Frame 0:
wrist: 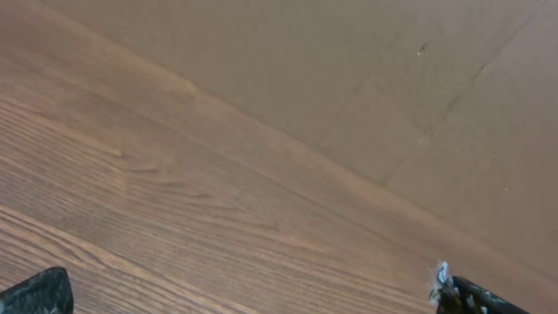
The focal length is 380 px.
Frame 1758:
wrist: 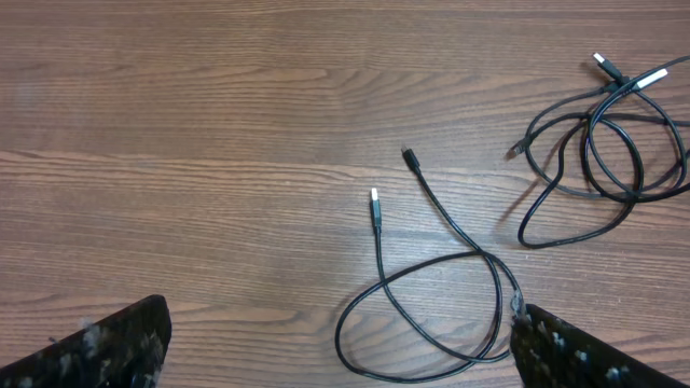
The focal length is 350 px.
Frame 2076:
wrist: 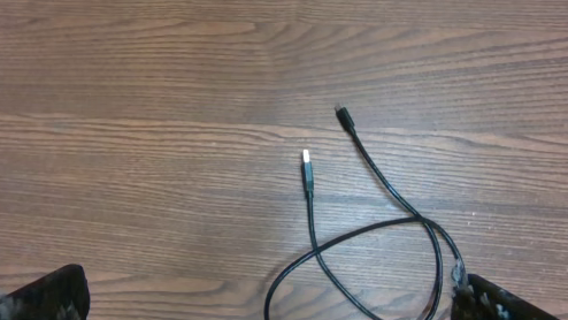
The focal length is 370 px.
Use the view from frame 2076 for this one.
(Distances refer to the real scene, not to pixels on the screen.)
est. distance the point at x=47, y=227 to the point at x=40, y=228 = 0.3 inches.
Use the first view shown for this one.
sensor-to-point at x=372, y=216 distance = 22.3 inches.
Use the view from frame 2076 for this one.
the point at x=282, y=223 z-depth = 14.9 inches.
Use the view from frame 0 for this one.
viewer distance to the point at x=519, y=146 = 25.8 inches.
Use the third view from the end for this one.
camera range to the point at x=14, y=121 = 12.9 inches.
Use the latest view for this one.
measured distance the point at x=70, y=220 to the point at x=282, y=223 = 8.7 inches.
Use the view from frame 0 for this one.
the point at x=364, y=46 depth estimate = 22.8 inches.
